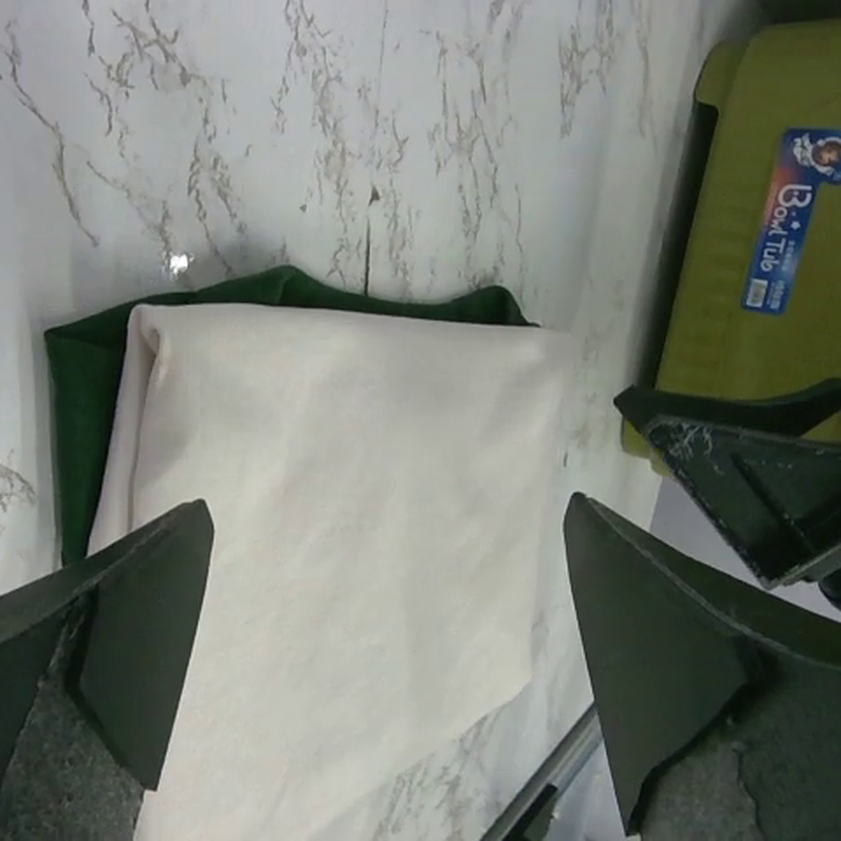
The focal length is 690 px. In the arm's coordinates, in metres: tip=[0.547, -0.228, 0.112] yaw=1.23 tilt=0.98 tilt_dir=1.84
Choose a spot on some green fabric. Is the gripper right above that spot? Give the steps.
Green fabric: pixel (84, 349)
Where the gripper would land: (188, 430)
Gap right in the image ≈ -0.017 m
Gap up in the image ≈ 0.025 m
Image right, in the arm's axes = (cos(yaw), sin(yaw)) = (cos(1.23), sin(1.23)) = (0.334, 0.942)
Image up, in the arm's axes = (-sin(yaw), cos(yaw)) = (-0.942, 0.334)
Move = gap right × image right + gap up × image up = -0.017 × (0.334, 0.942) + 0.025 × (-0.942, 0.334) = (-0.029, -0.008) m
Target = tip + move = (0.547, -0.228) + (-0.029, -0.008) = (0.518, -0.236) m
Length of the move = √((-0.029)² + (-0.008)²) = 0.030 m
Lined up (within 0.02 m)? 0.030 ≥ 0.02, so no
